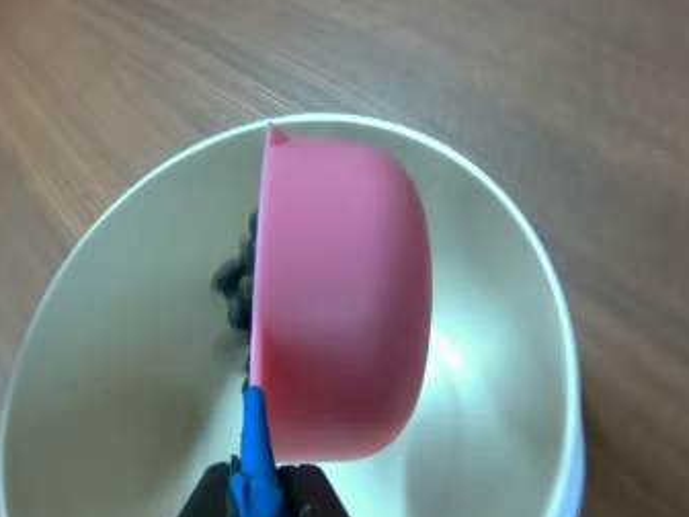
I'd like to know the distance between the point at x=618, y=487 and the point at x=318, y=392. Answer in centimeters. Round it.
Somewhere around 15 centimeters.
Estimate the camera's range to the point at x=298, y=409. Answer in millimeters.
Estimated at 120 millimeters.
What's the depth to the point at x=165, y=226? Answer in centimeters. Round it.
Its depth is about 23 centimeters.
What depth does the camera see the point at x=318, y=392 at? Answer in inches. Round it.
It's roughly 5 inches from the lens.
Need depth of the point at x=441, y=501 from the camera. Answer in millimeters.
The point at x=441, y=501 sits about 213 millimeters away.
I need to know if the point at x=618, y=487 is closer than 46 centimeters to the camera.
Yes.
